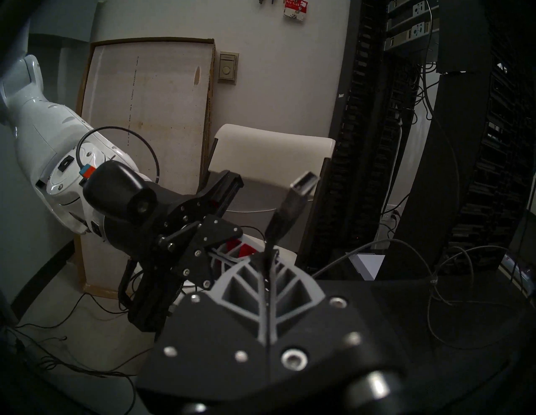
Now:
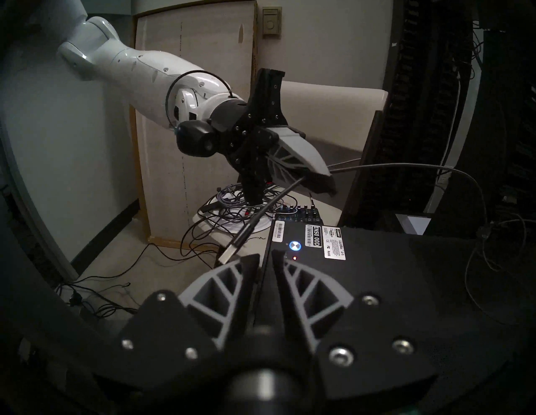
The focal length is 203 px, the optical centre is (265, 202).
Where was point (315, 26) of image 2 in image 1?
[269, 75]
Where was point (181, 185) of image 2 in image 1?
hidden
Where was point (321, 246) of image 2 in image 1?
hidden
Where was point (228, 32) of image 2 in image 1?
[185, 73]
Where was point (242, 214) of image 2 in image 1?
hidden
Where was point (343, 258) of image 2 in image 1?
hidden
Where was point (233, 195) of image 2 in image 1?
hidden
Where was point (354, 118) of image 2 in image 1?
[304, 164]
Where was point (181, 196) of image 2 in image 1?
hidden
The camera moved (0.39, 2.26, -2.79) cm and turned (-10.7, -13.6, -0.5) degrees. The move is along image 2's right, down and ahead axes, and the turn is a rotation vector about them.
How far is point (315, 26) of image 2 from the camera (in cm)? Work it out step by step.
Match in image 1: (269, 75)
Lens distortion: too large to triangulate
Depth ≈ 78.8 cm
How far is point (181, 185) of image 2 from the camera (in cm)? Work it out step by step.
Match in image 1: hidden, so can't triangulate
Depth ≈ 107.0 cm
